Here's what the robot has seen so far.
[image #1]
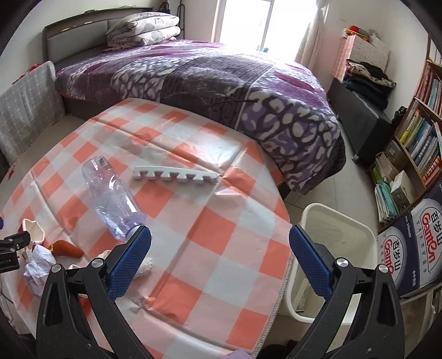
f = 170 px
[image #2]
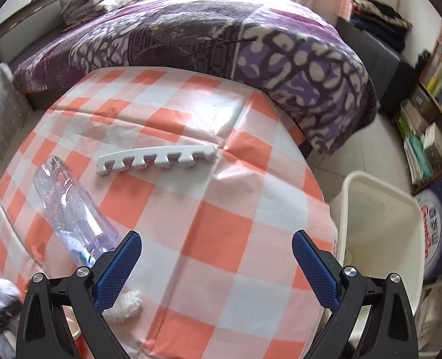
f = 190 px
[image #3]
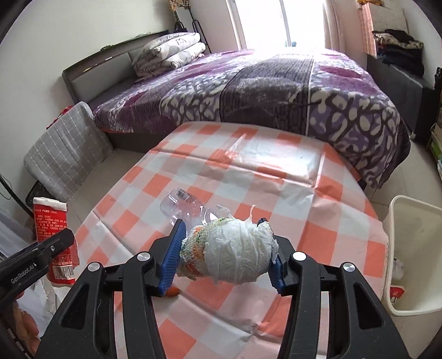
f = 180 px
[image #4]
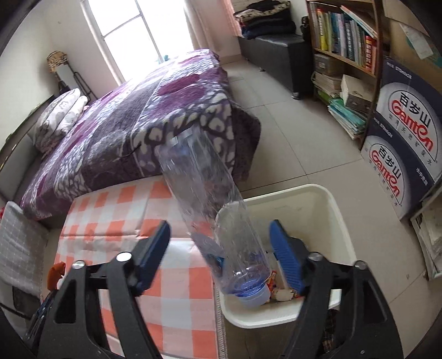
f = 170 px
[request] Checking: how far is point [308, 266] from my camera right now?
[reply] 6.6 cm
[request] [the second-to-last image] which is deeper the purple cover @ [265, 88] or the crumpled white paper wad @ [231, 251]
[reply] the purple cover
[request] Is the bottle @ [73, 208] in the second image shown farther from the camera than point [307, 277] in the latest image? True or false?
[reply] true
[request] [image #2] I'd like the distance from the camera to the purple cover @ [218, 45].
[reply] 29.2 cm
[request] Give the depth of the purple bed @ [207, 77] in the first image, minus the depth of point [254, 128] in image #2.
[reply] 18.1 cm
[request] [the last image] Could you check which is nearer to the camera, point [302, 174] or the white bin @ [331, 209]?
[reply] the white bin @ [331, 209]
